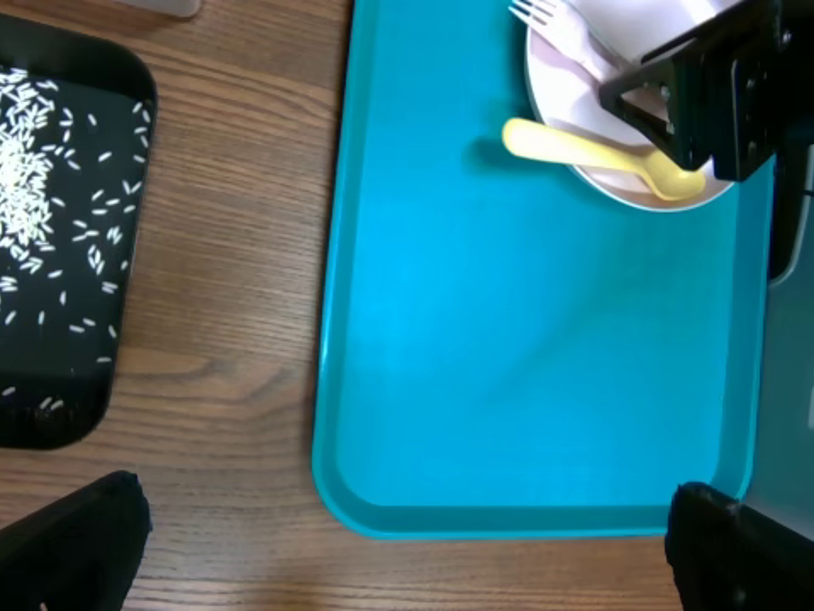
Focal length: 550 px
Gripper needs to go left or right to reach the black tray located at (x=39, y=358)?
Left.
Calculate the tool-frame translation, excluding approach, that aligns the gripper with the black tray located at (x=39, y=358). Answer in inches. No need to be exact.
Left 7 inches, down 3 inches.
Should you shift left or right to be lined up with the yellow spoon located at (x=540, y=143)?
Right.
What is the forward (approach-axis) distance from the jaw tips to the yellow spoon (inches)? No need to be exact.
10 inches.
